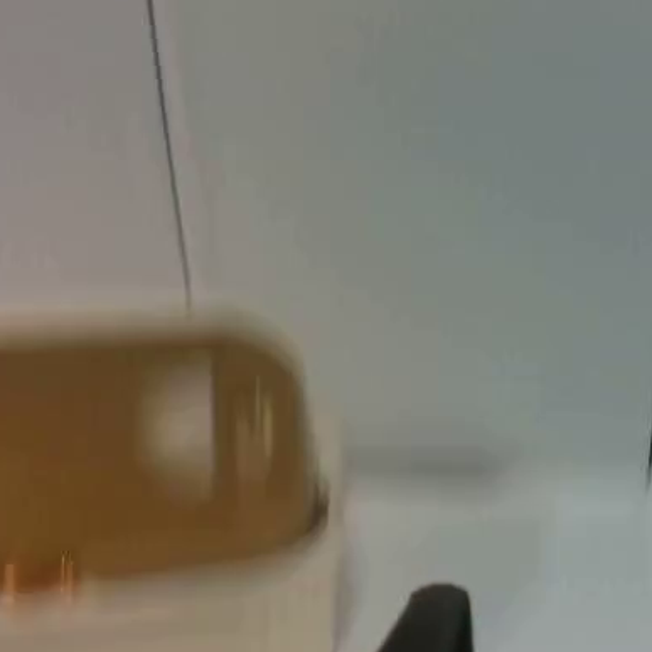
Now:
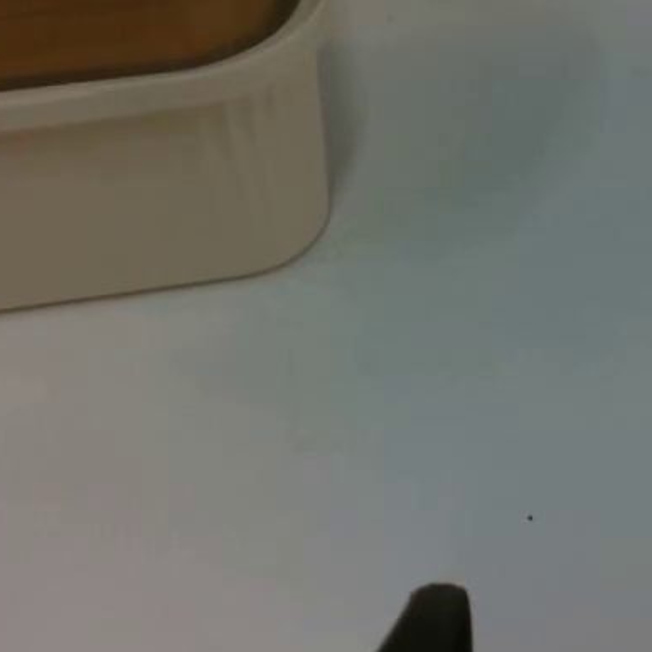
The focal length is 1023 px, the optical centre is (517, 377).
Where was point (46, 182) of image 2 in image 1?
out of view
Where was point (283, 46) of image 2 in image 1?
[313, 551]
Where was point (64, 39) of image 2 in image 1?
[159, 552]
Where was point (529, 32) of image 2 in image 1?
[493, 512]
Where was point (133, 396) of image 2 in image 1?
out of view
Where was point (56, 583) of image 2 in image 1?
out of view
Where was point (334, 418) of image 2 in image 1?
out of view
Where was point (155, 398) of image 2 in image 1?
out of view
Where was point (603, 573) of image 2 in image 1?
out of view
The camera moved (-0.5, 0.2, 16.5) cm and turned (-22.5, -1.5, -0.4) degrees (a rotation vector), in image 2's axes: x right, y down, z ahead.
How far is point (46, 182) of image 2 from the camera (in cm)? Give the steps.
Match in image 1: out of view, so can't triangulate
Depth by eye ≈ 45.1 cm
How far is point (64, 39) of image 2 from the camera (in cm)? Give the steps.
Match in image 1: (159, 552)
Lens distortion: too large to triangulate
Depth by eye ≈ 41.4 cm
